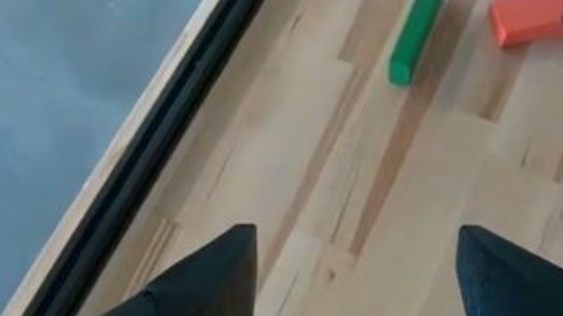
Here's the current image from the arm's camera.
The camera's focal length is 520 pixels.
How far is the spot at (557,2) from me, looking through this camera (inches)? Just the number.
12.8
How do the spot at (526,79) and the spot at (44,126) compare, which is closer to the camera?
spot at (526,79)
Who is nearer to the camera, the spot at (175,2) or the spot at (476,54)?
spot at (476,54)
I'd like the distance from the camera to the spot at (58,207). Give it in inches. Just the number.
54.1
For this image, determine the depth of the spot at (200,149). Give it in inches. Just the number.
13.9
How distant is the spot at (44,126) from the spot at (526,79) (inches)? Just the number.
55.3
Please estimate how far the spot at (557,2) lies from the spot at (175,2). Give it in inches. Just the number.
53.8
